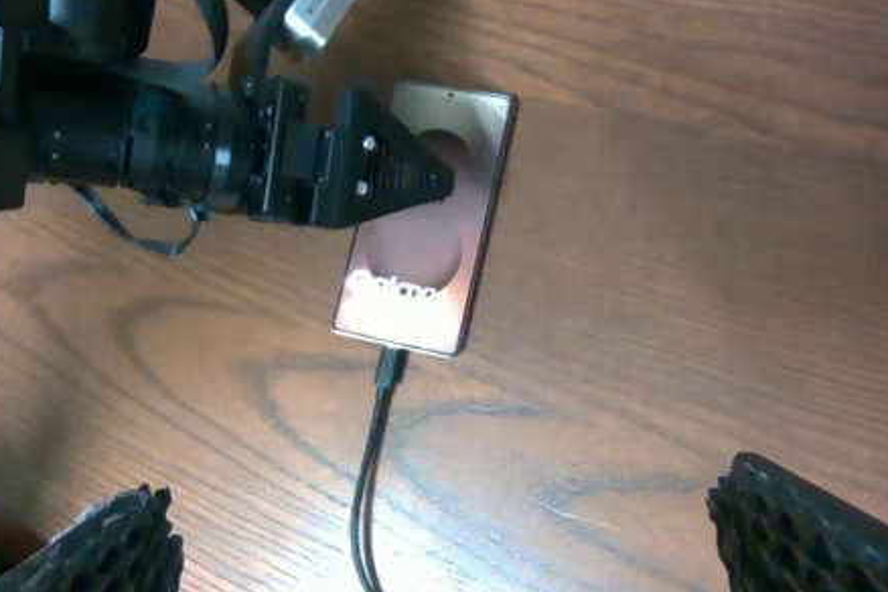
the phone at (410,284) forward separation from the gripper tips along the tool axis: 28.5 cm
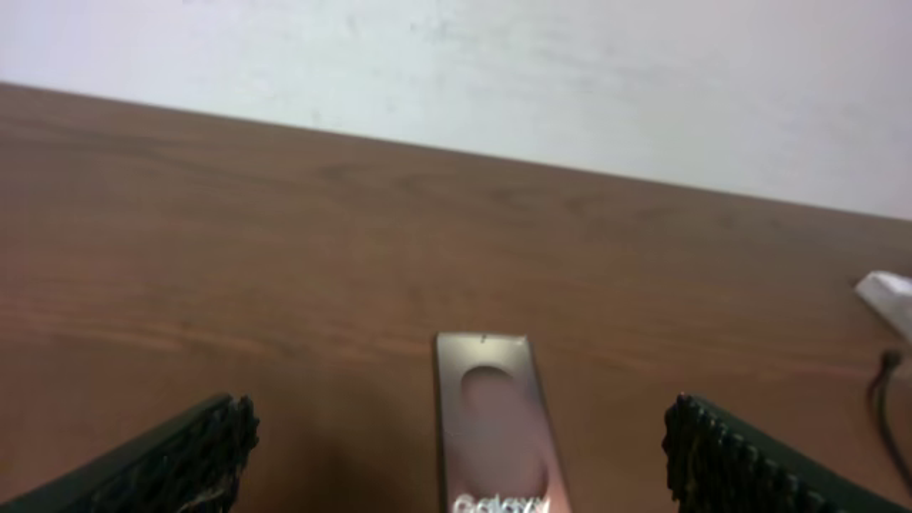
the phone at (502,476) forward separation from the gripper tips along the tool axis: 12.7 cm
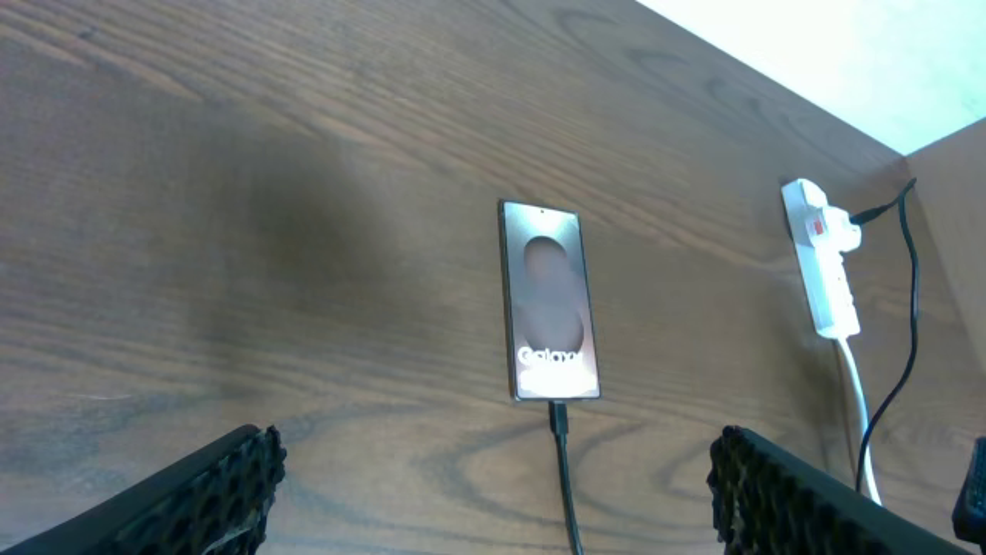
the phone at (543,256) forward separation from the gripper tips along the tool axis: 30.7 cm
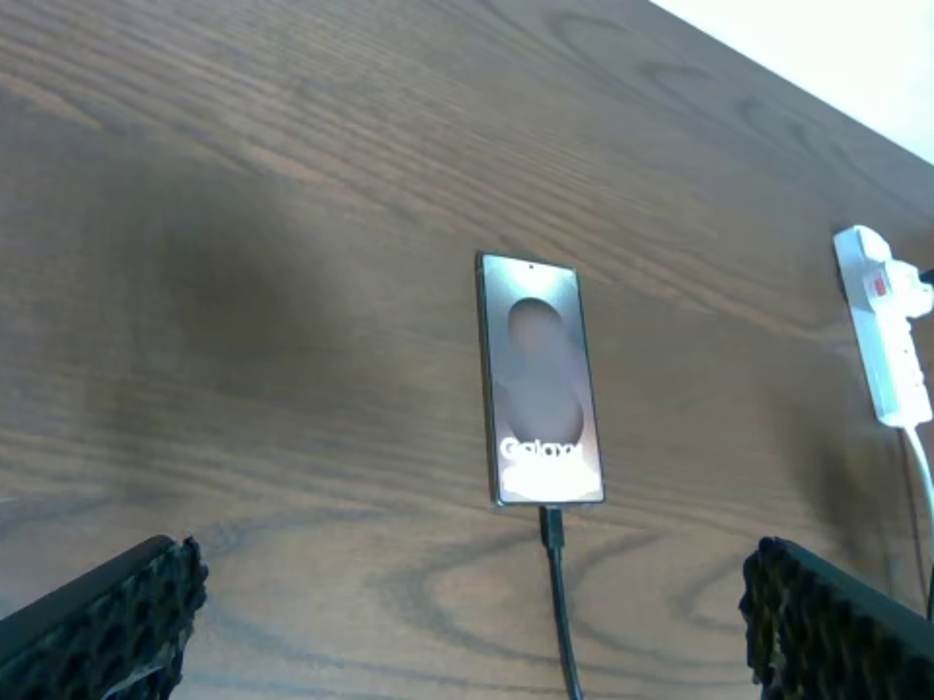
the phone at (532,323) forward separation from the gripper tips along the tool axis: 30.7 cm
